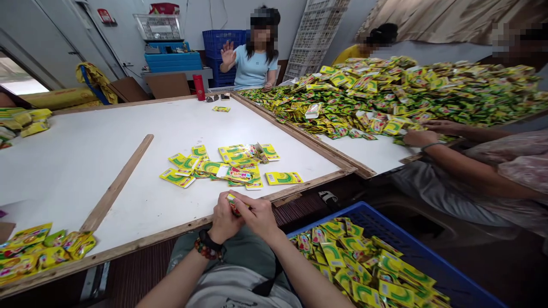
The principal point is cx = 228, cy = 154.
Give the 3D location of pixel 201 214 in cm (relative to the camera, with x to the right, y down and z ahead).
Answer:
(-7.8, 23.0, 38.4)

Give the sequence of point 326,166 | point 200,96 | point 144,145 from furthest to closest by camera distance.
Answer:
point 200,96, point 144,145, point 326,166

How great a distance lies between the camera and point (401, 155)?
0.574 metres

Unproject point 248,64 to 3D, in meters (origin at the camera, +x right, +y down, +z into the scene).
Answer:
(0.168, -0.985, 1.108)

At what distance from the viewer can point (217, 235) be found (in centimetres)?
28.7

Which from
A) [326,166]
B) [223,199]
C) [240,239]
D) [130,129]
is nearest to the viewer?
[223,199]

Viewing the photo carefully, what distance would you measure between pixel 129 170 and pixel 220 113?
2.196 feet

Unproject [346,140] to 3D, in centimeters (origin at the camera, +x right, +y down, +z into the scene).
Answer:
(56.7, -8.5, 64.1)

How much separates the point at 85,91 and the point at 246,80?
181.1 cm

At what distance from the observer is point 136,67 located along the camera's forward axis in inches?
80.61

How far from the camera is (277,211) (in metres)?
0.991

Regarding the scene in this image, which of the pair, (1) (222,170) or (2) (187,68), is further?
(2) (187,68)

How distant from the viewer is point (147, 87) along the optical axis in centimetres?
223.9

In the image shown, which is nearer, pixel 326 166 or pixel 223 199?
pixel 223 199

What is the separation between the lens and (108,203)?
398 millimetres

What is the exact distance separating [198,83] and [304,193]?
1393 mm

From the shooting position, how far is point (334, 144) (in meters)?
0.624

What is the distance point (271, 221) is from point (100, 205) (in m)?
0.466

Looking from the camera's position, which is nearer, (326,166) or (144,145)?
(326,166)

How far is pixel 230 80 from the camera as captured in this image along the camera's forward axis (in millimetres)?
2161

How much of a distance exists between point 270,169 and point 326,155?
0.262 metres

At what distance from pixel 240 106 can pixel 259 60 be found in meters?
0.632

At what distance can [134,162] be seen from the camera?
0.538 m
